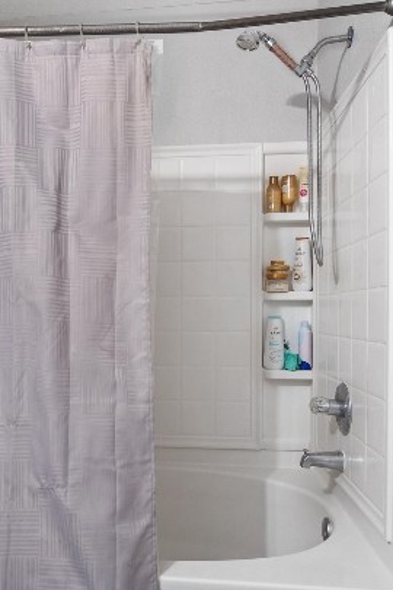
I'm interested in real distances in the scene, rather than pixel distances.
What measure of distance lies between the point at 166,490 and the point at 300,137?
1.60 m

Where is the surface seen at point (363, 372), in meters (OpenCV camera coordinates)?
(0.50, 0.24, 1.98)

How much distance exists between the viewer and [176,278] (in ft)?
9.11

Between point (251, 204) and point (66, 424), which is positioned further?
point (251, 204)

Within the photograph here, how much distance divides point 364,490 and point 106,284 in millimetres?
1001

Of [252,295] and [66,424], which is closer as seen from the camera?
[66,424]

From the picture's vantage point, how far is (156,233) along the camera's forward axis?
172 centimetres

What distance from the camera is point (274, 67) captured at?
2795 millimetres

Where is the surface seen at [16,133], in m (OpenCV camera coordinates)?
(-0.48, -0.43, 1.65)

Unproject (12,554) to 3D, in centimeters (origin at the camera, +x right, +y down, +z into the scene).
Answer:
(-48, 68, 160)

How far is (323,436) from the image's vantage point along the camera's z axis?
97.2 inches

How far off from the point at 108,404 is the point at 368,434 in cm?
79

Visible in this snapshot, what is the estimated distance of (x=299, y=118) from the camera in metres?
2.79

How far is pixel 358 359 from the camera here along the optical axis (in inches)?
80.0

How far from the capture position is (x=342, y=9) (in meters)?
1.74

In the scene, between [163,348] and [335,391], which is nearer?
[335,391]

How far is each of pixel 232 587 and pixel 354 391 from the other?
75 centimetres

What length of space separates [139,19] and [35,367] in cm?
186

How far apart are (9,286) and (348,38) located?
53.6 inches

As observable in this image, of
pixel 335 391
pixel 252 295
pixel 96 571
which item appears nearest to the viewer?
pixel 96 571

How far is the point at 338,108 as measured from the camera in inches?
91.7

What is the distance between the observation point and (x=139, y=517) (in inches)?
63.8

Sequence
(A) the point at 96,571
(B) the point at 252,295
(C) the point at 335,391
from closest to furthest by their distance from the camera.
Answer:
(A) the point at 96,571 < (C) the point at 335,391 < (B) the point at 252,295
